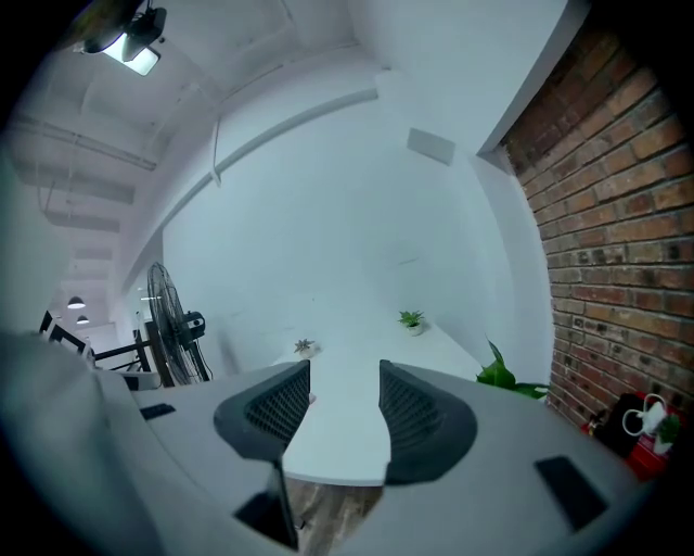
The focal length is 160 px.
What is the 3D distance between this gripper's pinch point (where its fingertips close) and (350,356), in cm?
57.2

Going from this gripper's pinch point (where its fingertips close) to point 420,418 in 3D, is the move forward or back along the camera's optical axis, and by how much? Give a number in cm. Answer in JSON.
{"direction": "back", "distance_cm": 4.4}

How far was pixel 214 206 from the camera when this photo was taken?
93.1cm

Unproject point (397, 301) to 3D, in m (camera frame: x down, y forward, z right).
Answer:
(0.096, 0.702, 0.226)

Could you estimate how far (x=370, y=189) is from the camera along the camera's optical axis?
2.365 ft

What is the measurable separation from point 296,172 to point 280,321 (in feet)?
2.706

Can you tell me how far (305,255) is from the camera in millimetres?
788

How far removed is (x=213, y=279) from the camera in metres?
0.928

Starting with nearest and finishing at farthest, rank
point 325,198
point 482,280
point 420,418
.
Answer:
1. point 420,418
2. point 482,280
3. point 325,198

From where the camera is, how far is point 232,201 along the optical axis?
2.922ft

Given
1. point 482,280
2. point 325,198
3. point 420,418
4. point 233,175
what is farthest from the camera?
point 233,175

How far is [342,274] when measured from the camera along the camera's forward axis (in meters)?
0.752

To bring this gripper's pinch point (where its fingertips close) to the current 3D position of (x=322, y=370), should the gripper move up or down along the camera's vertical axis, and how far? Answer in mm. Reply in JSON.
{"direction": "down", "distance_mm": 282}

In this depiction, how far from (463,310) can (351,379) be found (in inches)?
22.26

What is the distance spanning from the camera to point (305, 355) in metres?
0.681

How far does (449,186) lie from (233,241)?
122.5 cm

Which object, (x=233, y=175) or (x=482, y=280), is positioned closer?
(x=482, y=280)

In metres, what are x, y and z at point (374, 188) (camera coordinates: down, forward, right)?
(-0.434, 0.717, 0.136)

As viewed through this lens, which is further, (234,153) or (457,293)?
(234,153)

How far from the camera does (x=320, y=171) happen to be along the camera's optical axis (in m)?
0.770

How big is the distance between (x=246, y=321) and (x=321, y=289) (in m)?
0.520

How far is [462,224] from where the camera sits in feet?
2.086

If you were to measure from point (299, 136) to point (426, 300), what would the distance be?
45.73 inches

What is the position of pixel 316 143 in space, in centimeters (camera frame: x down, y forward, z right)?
(-77.6, 77.4, -17.1)

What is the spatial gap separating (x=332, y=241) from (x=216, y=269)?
816 mm

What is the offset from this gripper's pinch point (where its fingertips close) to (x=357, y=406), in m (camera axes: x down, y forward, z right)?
(0.246, 0.223, 0.033)
